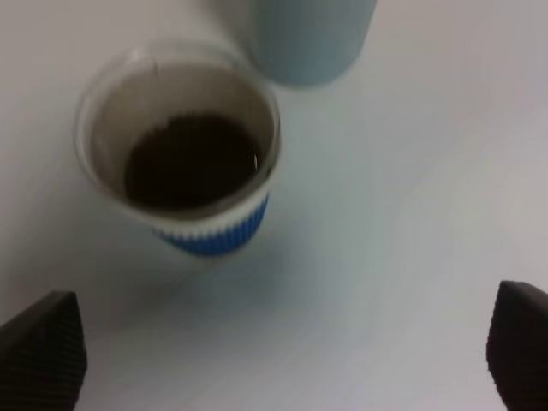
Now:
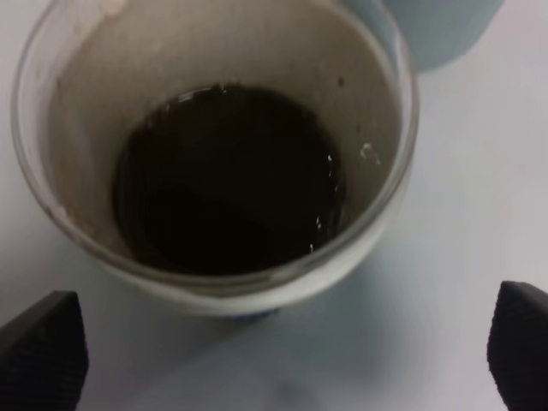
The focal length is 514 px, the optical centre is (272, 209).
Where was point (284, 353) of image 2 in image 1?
[254, 264]
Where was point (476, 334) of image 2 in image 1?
[374, 238]
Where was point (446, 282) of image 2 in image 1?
[354, 209]
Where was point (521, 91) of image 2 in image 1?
[401, 76]
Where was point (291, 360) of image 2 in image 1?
[259, 267]
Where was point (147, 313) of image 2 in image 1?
[165, 250]
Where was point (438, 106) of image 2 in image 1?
[344, 94]
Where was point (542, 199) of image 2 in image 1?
[416, 148]
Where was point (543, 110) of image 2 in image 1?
[416, 88]
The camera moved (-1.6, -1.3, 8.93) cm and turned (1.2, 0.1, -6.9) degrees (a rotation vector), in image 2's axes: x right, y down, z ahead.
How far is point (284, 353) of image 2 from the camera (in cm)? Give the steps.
Match in image 1: (254, 264)
Lens distortion: small
Without the rotation = (254, 264) rotated by (-1.2, -0.1, 6.9) degrees = (246, 272)
Parallax in y = 272 - 353 = -81 px
Pixels from centre = 272 - 209 = 63 px
Depth = (focal length × move down - pixels from centre × move ahead) / parallax = (514 × (-1.3) - 63 × 8.93) / (-81) = (-668.2 - 562.59) / (-81) = -1230.79 / (-81) = 15.2 cm
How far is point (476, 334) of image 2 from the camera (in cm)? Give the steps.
Match in image 1: (374, 238)
Lens distortion: small
Without the rotation = (374, 238) rotated by (-1.2, -0.1, 6.9) degrees = (368, 261)
Parallax in x = 368 - 476 = -108 px
Pixels from centre = 368 - 272 = 96 px
Depth = (focal length × move right - pixels from centre × move ahead) / parallax = (514 × (-1.6) - 96 × 8.93) / (-108) = (-822.4 - 857.28) / (-108) = -1679.68 / (-108) = 15.6 cm
